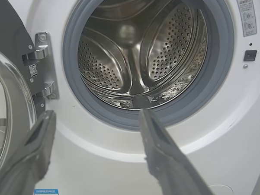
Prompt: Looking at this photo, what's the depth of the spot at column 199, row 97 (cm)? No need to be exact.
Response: Approximately 49 centimeters.

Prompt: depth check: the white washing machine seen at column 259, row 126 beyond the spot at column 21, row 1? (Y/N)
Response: Y.

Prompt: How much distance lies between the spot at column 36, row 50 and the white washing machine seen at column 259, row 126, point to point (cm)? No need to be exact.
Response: Approximately 51 centimeters.

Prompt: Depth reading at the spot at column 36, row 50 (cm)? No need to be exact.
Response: Approximately 39 centimeters.

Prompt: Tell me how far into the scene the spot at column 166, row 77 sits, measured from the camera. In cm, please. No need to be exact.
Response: Approximately 80 centimeters.

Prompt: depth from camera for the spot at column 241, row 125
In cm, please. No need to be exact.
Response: Approximately 51 centimeters.

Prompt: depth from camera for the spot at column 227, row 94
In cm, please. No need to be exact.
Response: Approximately 49 centimeters.

